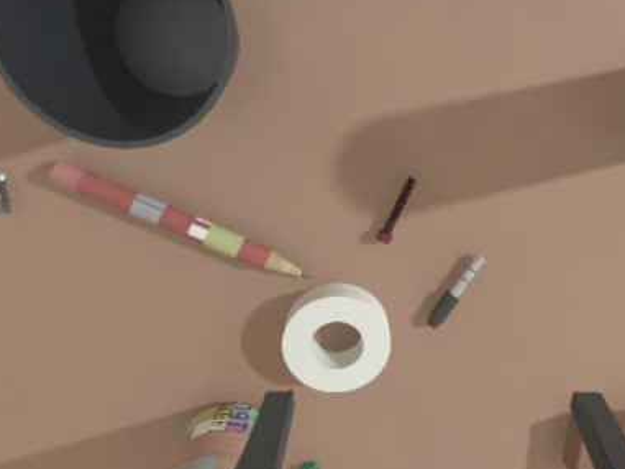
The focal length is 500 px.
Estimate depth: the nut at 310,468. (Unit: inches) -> 13.5 inches
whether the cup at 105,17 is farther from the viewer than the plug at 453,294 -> No
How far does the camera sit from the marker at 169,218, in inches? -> 11.2 inches
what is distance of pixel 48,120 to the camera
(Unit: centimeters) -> 20.6 centimeters
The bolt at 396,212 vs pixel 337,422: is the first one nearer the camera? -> Yes
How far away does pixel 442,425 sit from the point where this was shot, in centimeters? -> 33.4 centimeters
